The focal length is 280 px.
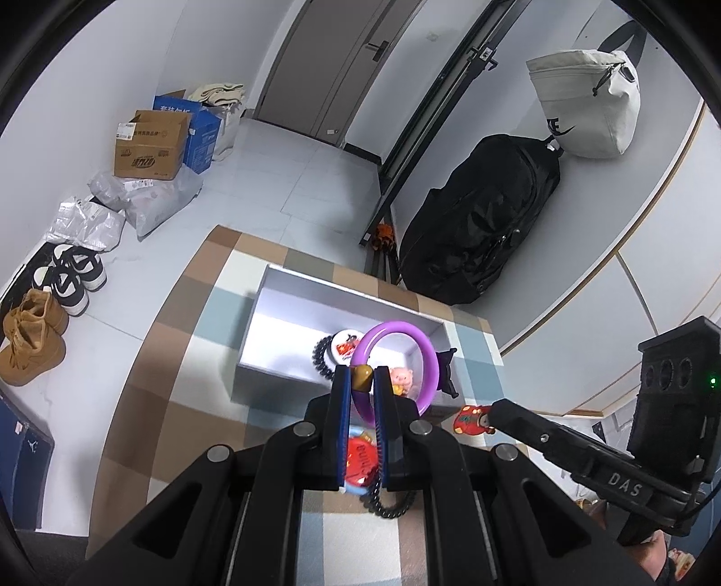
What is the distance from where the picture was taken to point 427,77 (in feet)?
5.31

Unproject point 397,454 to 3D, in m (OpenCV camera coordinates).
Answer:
(0.011, 0.042, 0.071)

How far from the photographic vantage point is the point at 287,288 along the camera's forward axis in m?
0.23

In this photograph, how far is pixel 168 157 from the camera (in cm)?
67.1

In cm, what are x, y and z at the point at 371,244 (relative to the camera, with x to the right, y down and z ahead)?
(5.2, -27.6, 119.3)

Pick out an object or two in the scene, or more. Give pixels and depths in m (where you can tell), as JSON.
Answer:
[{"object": "small red charm", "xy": [471, 419], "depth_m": 0.150}, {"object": "purple bracelet", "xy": [397, 325]}, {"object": "grey box", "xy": [270, 383], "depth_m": 0.164}, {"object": "checked tablecloth", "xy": [180, 405], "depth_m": 0.163}, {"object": "red badge", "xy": [360, 455], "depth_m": 0.195}]

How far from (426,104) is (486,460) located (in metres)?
2.23

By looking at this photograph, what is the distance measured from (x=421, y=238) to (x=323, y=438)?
1.966 ft

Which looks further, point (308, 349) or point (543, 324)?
point (543, 324)

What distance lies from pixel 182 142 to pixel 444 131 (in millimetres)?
1124

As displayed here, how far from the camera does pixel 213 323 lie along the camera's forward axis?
0.22 m

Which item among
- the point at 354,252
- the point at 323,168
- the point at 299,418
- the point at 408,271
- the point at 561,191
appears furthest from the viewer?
the point at 323,168

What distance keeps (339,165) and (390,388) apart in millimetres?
2008

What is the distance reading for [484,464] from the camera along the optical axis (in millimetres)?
64

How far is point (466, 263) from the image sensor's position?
1.735ft

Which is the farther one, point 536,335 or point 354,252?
point 354,252

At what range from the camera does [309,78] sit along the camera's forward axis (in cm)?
164.4

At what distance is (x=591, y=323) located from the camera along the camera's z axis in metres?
0.46
